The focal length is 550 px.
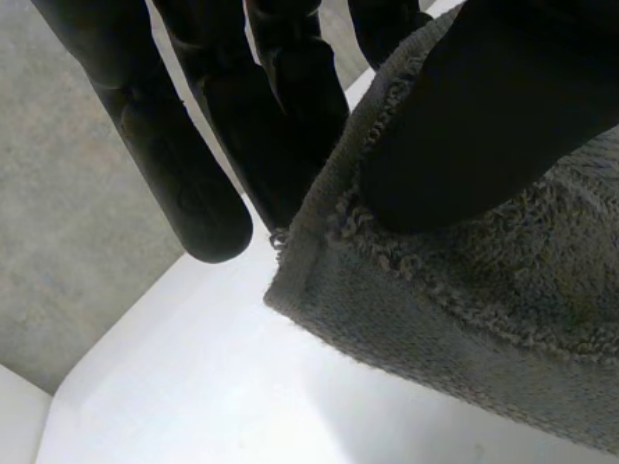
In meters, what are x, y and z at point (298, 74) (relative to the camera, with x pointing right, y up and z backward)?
(-0.003, 0.042, -0.148)

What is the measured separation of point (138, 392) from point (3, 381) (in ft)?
0.85

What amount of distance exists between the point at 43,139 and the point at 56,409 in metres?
0.30

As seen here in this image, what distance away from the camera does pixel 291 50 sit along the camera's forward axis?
0.15m

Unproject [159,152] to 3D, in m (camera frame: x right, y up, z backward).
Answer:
(-0.033, 0.018, -0.126)

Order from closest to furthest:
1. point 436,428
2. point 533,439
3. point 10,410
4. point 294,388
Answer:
point 533,439
point 436,428
point 294,388
point 10,410

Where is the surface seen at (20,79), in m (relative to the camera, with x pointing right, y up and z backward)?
(-0.312, 0.165, -0.627)

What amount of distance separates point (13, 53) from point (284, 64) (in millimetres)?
583

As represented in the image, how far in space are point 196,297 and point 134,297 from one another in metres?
0.20

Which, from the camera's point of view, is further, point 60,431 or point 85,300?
point 85,300

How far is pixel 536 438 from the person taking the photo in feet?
0.56

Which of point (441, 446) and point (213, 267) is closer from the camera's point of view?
point (441, 446)

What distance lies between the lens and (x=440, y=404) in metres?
0.21

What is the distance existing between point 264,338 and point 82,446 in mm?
224

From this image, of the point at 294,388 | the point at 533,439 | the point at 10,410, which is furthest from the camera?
the point at 10,410

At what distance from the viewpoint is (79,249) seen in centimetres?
67.8

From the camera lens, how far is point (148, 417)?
419mm

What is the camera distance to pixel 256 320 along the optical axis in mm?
400

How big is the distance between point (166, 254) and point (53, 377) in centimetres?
20.3

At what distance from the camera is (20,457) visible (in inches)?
21.25

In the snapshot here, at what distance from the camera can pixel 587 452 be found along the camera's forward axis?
6.06 inches

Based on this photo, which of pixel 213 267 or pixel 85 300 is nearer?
pixel 213 267

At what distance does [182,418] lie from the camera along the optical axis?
373 mm
